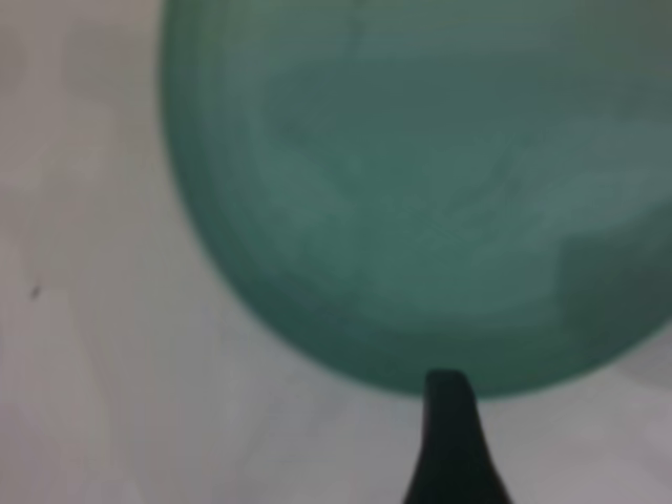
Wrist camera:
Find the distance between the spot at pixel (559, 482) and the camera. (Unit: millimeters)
224 millimetres
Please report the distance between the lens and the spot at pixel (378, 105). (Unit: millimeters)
227 millimetres
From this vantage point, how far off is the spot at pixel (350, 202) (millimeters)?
239 millimetres
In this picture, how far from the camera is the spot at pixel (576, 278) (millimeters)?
205 millimetres
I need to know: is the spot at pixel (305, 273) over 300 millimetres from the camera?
no
